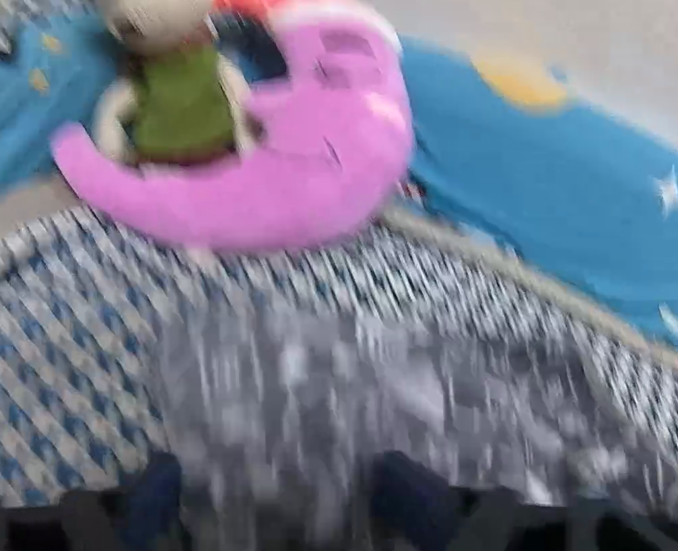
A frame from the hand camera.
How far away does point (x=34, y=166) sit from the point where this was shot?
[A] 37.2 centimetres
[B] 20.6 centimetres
A

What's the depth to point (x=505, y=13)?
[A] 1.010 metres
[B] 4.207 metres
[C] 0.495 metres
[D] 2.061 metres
C

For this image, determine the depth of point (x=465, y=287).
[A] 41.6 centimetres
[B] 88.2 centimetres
A

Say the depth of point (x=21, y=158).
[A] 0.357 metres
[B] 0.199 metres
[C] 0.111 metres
A

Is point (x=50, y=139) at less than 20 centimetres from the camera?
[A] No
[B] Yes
A

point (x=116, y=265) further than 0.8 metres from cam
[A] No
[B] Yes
A

